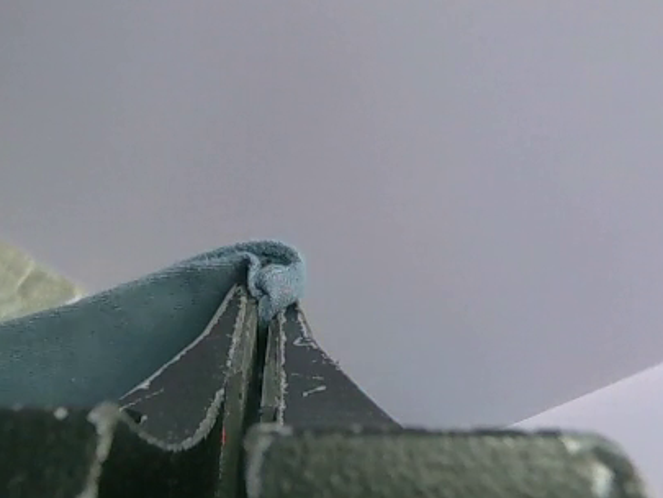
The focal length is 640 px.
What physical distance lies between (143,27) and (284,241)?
32.2 cm

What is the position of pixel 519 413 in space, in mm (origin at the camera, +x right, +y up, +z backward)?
(322, -281, -1126)

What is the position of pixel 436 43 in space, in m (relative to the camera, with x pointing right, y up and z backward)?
(0.105, 0.207, -0.644)

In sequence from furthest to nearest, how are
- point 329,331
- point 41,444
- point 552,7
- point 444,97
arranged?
point 329,331, point 444,97, point 552,7, point 41,444

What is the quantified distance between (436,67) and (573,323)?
485 mm

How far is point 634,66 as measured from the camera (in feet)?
2.200

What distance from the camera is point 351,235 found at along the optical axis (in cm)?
82.2

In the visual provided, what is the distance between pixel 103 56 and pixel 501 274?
0.572 meters

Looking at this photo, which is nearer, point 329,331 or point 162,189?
point 162,189

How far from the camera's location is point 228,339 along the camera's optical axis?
0.348 ft

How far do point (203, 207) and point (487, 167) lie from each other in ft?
1.123

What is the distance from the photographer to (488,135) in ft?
2.377

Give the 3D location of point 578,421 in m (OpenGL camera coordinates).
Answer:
(0.400, -0.280, -1.070)

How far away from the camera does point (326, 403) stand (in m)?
0.082

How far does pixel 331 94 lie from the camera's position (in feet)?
2.229

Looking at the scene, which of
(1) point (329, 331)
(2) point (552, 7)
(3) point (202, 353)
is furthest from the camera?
(1) point (329, 331)

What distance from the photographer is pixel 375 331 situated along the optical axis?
0.959m

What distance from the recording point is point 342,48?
0.644m

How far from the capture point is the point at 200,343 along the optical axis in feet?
0.345

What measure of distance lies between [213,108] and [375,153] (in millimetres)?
190

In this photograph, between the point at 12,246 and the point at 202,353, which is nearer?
the point at 202,353

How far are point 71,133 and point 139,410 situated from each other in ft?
2.283
